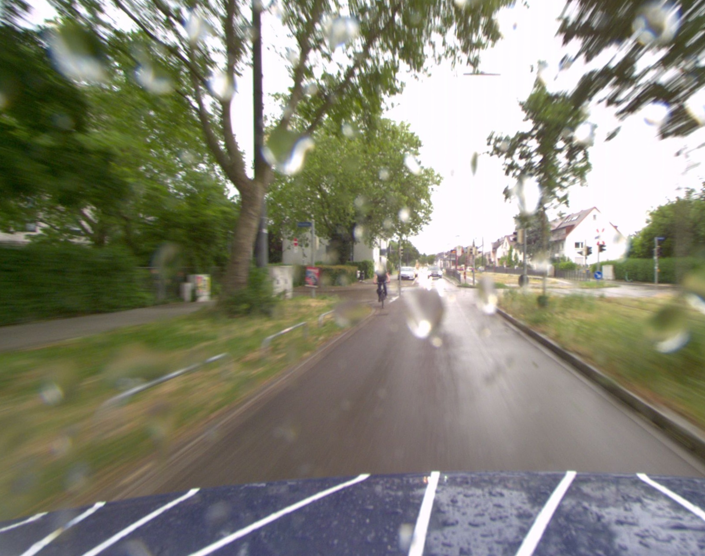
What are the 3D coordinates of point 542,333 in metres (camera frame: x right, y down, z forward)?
(4.05, 1.19, 7.85)

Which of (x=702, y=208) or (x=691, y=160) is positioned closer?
(x=691, y=160)

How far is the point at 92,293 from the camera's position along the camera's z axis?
502 inches

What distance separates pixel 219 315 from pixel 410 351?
6039 millimetres

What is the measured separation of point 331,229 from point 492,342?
2698 cm

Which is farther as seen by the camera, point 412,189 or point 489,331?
point 412,189

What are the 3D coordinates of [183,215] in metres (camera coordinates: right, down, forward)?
(-6.26, -2.45, 17.47)

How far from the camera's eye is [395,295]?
22.9 meters

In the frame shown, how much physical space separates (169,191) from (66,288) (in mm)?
7541

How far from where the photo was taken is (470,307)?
1475cm

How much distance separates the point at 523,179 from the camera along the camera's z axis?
10.4 meters

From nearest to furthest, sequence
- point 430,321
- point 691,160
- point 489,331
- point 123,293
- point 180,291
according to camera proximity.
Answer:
point 691,160 → point 489,331 → point 430,321 → point 123,293 → point 180,291

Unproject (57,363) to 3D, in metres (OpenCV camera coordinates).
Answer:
(-4.47, 1.34, 7.51)

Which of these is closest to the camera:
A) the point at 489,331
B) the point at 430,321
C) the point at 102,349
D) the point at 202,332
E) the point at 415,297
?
the point at 102,349

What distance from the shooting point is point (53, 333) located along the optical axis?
34.0 ft

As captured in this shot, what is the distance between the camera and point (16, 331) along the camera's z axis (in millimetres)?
10869

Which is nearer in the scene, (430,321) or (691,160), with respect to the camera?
(691,160)

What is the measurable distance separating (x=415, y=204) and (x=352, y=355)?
24.8 m

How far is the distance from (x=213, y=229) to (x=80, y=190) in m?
6.90

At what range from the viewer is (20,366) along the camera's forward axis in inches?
282

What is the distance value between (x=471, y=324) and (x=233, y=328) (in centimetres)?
616

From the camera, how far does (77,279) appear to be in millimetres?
12330

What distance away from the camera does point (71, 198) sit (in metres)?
11.7
